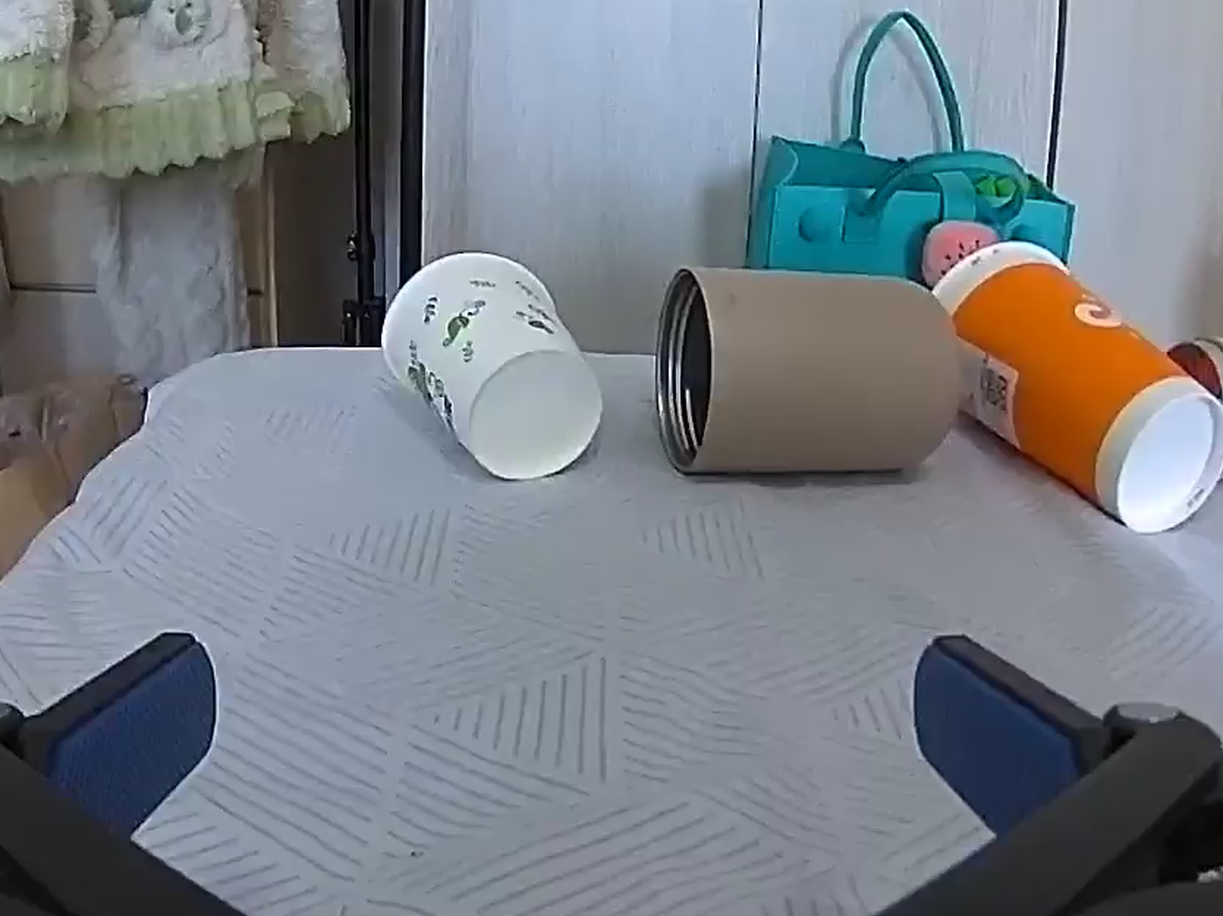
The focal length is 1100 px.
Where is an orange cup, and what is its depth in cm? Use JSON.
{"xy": [1065, 380], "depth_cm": 38.6}
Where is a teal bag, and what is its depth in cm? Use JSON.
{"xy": [829, 208], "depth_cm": 91.0}
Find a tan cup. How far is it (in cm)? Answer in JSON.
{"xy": [772, 367], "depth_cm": 36.8}
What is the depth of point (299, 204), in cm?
128.3
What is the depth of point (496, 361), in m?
0.378
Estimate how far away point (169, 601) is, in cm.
29.8
